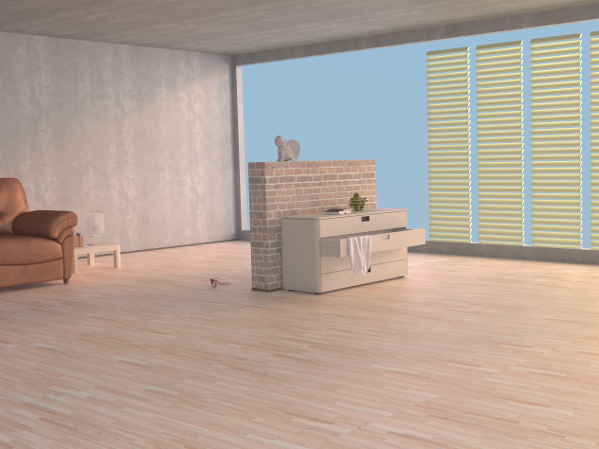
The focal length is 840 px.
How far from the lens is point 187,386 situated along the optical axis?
409cm

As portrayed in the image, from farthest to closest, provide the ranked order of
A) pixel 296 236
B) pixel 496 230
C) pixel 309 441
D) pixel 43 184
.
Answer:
pixel 43 184 → pixel 496 230 → pixel 296 236 → pixel 309 441

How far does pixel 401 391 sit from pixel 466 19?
563 centimetres

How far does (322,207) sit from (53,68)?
156 inches

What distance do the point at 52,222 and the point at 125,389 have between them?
153 inches

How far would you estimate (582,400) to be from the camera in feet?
11.7

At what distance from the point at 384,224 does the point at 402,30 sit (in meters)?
3.00

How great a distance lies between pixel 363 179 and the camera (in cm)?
769

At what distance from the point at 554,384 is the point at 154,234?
289 inches

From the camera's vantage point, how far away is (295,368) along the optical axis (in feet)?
14.3

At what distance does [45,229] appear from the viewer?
25.1ft

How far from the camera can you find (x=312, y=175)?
720cm

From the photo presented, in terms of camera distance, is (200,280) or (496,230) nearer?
(200,280)

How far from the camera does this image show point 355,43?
977cm

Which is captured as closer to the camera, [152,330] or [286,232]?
[152,330]

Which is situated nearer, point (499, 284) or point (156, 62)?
point (499, 284)

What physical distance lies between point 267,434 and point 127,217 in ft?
23.8

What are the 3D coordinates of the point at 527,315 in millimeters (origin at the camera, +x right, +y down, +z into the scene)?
(1512, 608, 5482)

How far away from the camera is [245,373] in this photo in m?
4.28

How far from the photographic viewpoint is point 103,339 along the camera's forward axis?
5.26 meters

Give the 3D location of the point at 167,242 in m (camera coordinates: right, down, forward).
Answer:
(-1.64, 0.23, 10.67)

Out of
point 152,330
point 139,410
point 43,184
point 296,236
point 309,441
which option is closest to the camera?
point 309,441

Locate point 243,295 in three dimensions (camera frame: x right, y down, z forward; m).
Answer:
(-0.45, 0.56, 6.79)
